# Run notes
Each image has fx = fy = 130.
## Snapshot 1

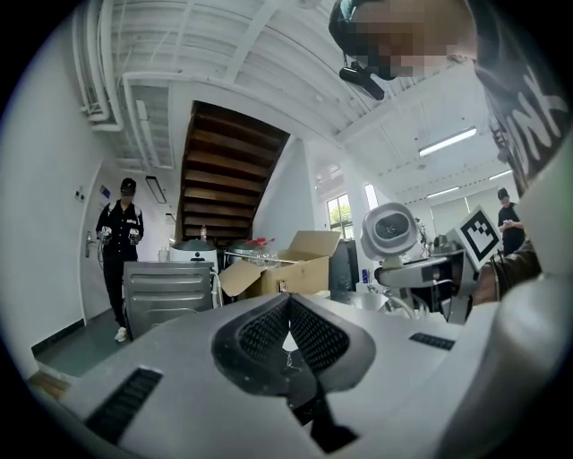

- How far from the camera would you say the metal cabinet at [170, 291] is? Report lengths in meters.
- Around 0.55 m.
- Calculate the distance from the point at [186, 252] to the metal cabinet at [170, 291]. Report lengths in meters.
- Around 0.77 m.
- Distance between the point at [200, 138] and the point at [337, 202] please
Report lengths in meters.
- Around 4.39 m.
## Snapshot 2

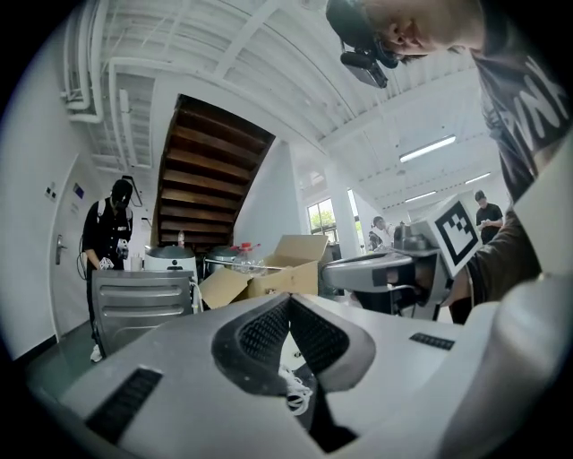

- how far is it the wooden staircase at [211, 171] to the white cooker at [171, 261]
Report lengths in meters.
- Around 1.25 m.
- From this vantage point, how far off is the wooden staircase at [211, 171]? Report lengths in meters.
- Around 1.63 m.
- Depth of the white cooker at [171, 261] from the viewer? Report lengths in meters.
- Around 1.01 m.
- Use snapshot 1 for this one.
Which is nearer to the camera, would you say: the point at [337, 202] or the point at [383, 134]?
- The point at [383, 134].
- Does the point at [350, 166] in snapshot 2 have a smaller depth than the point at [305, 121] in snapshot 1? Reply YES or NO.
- NO.
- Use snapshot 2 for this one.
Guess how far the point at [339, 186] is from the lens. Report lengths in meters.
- Around 2.00 m.
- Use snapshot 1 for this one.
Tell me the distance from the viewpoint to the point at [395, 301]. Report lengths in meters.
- Around 0.17 m.
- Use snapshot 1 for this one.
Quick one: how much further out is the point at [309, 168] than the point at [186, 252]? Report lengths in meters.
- Around 0.38 m.
